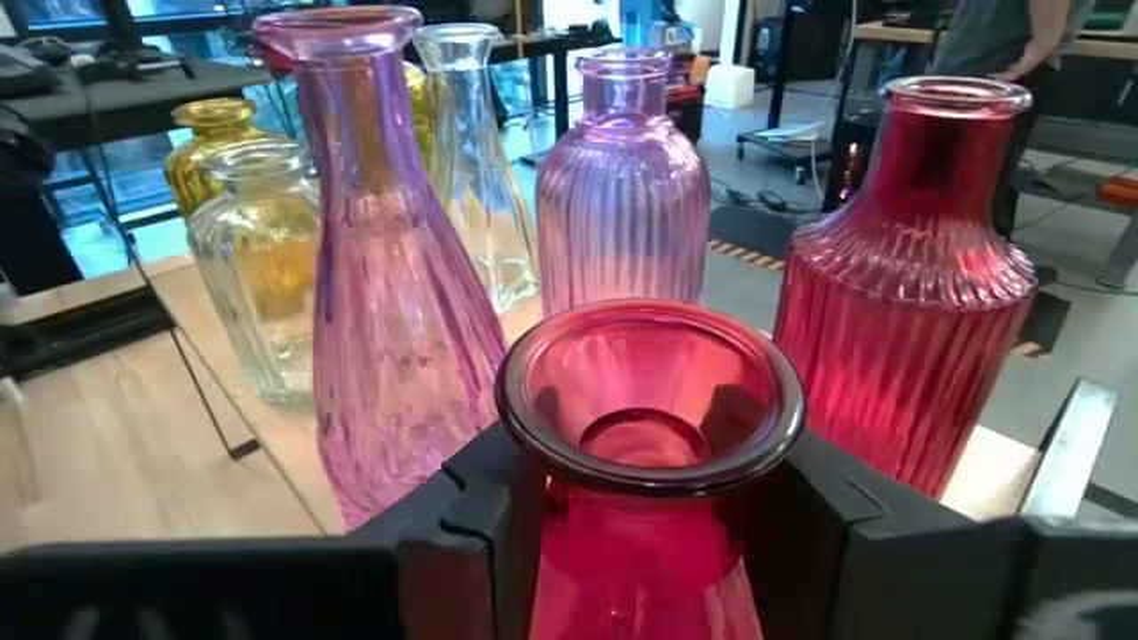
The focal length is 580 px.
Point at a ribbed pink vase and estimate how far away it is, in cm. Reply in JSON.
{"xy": [621, 203], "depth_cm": 18.0}
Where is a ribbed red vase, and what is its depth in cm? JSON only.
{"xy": [907, 292], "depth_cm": 13.2}
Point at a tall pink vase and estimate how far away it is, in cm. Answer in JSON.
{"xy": [384, 304], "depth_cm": 14.6}
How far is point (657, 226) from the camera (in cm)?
18.3
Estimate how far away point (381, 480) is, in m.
0.16
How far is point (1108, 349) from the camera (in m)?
1.86
